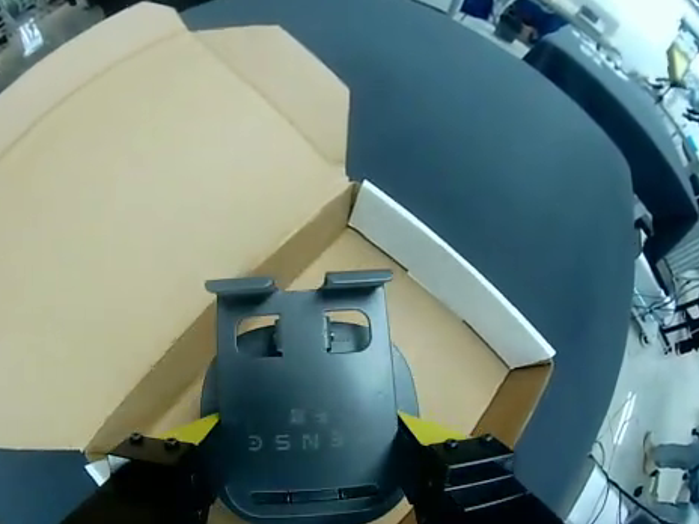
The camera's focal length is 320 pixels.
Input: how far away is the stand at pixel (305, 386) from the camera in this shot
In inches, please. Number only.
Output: 4.0
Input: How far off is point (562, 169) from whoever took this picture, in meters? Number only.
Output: 0.288
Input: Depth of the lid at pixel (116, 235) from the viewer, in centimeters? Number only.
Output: 10.9
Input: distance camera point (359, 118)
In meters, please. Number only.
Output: 0.250
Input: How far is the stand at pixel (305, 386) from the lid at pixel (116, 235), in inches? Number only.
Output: 4.0
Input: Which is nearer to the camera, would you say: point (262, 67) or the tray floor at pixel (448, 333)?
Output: point (262, 67)
